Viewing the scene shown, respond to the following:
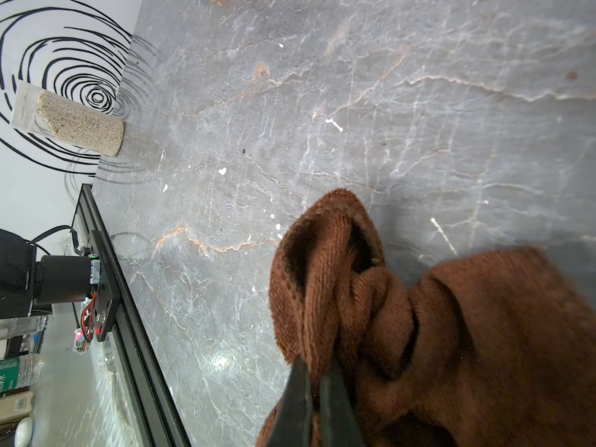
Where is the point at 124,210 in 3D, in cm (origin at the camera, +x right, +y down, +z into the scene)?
(-25.8, -1.9, 39.4)

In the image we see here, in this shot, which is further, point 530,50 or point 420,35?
point 420,35

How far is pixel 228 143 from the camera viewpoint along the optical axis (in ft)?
0.74

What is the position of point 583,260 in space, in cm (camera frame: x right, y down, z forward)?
(9.2, 1.1, 7.4)

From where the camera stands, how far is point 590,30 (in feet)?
0.26

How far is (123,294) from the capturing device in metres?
0.34

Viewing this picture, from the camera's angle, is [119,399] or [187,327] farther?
[119,399]

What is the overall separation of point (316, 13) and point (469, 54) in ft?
0.37

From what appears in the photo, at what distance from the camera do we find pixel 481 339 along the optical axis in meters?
0.08

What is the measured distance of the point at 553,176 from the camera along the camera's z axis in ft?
0.27

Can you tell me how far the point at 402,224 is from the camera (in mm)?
114

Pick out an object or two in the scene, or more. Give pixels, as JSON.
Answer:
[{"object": "brown cloth", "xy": [486, 328]}]

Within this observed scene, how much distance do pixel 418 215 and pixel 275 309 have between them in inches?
2.87

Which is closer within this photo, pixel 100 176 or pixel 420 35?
pixel 420 35

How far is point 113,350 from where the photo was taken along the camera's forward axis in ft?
1.08

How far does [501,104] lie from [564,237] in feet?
0.17

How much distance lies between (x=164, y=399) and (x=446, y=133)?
0.958ft

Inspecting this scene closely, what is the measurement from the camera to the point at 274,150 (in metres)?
0.18
